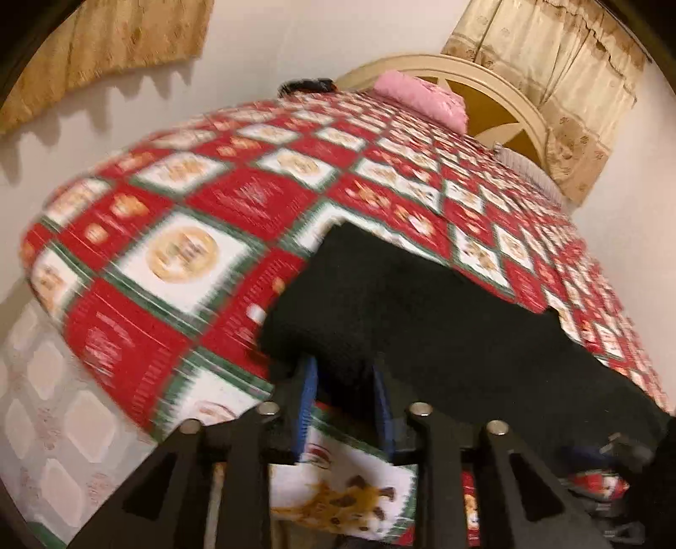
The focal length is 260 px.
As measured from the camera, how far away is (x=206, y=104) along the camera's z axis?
1.01 meters

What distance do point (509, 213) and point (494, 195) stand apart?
0.214 feet

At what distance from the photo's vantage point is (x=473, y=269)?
0.837 feet

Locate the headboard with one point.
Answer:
(498, 88)

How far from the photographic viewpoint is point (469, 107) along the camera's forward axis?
47.66 inches

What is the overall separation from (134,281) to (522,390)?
28.6 centimetres

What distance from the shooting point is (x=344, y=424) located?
4.87 inches

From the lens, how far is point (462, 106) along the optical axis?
3.673 ft

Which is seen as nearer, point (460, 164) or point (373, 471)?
point (373, 471)

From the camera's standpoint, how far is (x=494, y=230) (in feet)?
1.15

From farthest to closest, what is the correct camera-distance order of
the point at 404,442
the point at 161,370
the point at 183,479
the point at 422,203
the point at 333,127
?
the point at 333,127 > the point at 422,203 > the point at 161,370 > the point at 404,442 > the point at 183,479

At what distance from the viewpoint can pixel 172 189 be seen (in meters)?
0.19

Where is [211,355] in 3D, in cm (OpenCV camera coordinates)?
(-6.9, 3.4, 12.4)

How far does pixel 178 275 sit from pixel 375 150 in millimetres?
398

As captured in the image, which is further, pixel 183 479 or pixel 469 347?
pixel 469 347

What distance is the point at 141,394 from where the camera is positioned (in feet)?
0.32

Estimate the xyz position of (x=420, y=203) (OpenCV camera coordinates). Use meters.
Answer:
(0.105, -0.116, 0.319)

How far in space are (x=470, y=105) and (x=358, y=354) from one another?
1.83 meters
